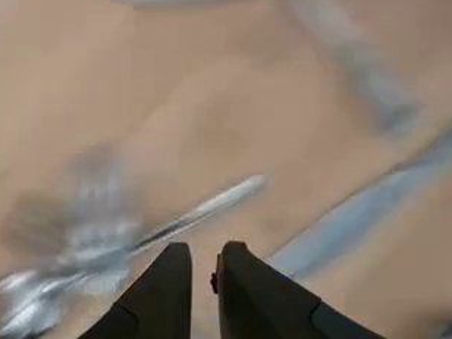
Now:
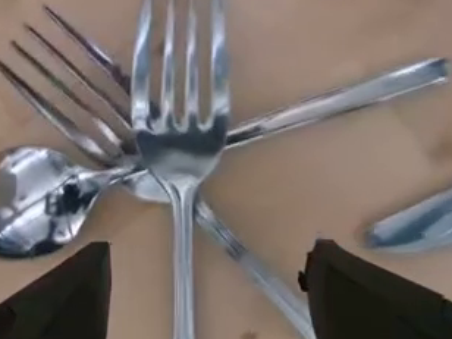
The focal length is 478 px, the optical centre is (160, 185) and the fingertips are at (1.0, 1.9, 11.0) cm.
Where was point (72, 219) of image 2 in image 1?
[47, 314]
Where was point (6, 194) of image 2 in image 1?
[4, 306]
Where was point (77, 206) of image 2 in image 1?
[50, 305]
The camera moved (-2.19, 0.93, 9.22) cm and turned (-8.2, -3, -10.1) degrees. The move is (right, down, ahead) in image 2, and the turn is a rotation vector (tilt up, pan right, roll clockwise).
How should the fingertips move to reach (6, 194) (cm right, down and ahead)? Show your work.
Match in image 1: (4, 306)
Lens distortion: small, but there's too little parallax to triangulate reliably
Estimated depth ≈ 15.6 cm
Right of the camera = (x − centre x) × depth ÷ focal length = (6 − 160) × 15.6 ÷ 478 = -5.0 cm
Down from the camera = (y − centre y) × depth ÷ focal length = (194 − 185) × 15.6 ÷ 478 = 0.3 cm
From the fingertips = (right, down, depth) − fingertips = (-5.0, 0.3, 15.6) − (1.0, 1.9, 11.0) = (-6.0, -1.6, 4.6) cm
Would closing now pinch that exact spot? no
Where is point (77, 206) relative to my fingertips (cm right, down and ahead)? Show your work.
Match in image 1: (50, 305)
Lens distortion: small
With the camera's turn undone = (50, 305) rotated by (8.2, 3, 10.1) degrees = (65, 216)
Parallax in x = 65 − 77 = -12 px
Pixels from centre = 65 − 160 = -95 px
Depth = (focal length × move right − pixels from centre × move ahead) ÷ parallax = (478 × (-2.19) − (-95) × 9.22) ÷ (-12) = (-1046.82 − (-875.9)) ÷ (-12) = -170.92 ÷ (-12) = 14.2 cm
Right of the camera = (x − centre x) × depth ÷ focal length = (77 − 160) × 14.2 ÷ 478 = -2.5 cm
Down from the camera = (y − centre y) × depth ÷ focal length = (206 − 185) × 14.2 ÷ 478 = 0.6 cm
From the fingertips = (right, down, depth) − fingertips = (-2.5, 0.6, 14.2) − (1.0, 1.9, 11.0) = (-3.5, -1.3, 3.2) cm
Would closing now pinch that exact spot? no
